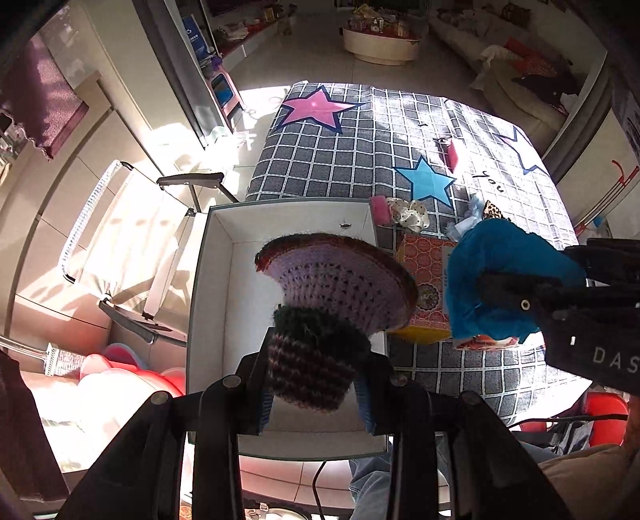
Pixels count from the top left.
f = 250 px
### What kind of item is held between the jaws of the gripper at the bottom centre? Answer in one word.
Hat

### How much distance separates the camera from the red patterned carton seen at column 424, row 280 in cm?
18.9 centimeters

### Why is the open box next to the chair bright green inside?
The open box isn't green inside; it is a pale grey or white.

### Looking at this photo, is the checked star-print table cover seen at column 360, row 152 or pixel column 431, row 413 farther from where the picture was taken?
The checked star-print table cover seen at column 360, row 152

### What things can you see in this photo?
There is a striped knitted hat, a blue hat, an open box, a red patterned carton, a checked cloth with stars, a folding chair and a sofa in the background.

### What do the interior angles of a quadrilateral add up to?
The interior angles of a quadrilateral add up to 360 degrees.

